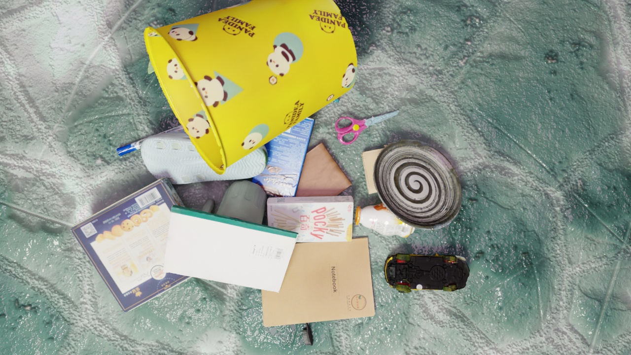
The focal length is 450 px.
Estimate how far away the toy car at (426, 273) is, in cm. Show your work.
Opposite edges: (383, 271), (469, 271)
True span across the view: about 16.0 cm
Span in the image = 469 - 383 = 86 px
Distance from the camera = focal length * true span / span in the image = 450 * 16.0 / 86 = 83.7 cm
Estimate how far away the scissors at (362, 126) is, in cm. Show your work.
Opposite edges: (335, 121), (397, 114)
True span across the view: about 12.1 cm
Span in the image = sqrt((397 - 335)^2 + (121 - 114)^2) = 62 px
Distance from the camera = focal length * true span / span in the image = 450 * 12.1 / 62 = 87.8 cm
